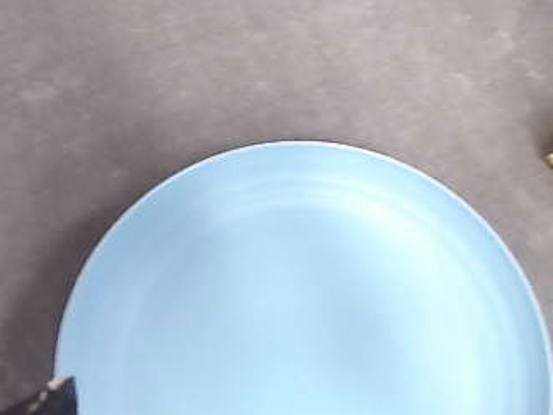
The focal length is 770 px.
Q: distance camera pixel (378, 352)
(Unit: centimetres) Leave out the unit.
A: 33.7
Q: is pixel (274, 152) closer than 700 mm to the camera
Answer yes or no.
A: yes
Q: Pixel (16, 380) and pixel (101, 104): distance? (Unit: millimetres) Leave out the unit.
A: 137
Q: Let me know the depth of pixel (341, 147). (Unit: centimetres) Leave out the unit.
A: 35.7
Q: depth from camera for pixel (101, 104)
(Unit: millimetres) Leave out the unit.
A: 387
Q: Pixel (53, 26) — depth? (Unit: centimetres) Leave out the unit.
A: 40.4
